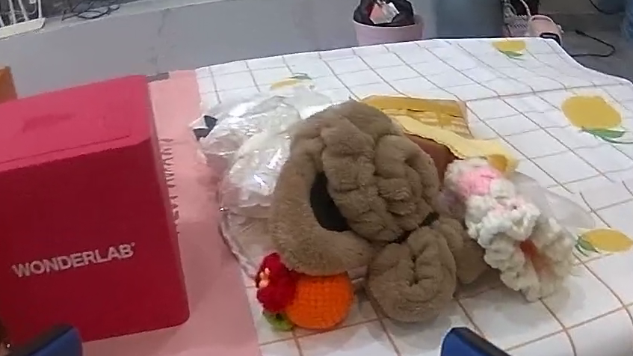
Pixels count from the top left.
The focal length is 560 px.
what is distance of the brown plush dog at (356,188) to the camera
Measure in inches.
11.0in
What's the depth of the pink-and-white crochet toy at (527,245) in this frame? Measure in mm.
285mm
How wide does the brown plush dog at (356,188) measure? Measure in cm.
11.7cm
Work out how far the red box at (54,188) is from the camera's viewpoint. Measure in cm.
25.4cm
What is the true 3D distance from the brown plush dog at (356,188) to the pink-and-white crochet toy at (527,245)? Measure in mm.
104mm
